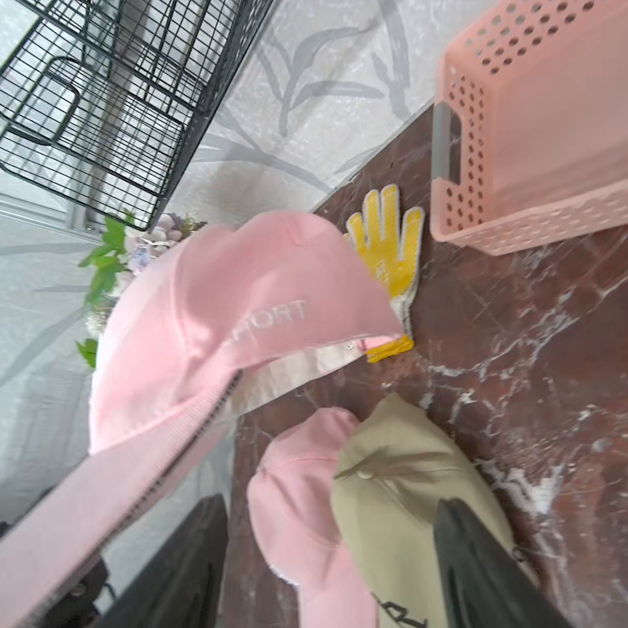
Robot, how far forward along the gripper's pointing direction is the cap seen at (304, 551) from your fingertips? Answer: About 187 mm.
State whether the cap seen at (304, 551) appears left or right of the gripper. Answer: Hmm, left.
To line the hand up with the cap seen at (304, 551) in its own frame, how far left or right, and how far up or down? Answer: The gripper should go 27 mm left and 323 mm down.
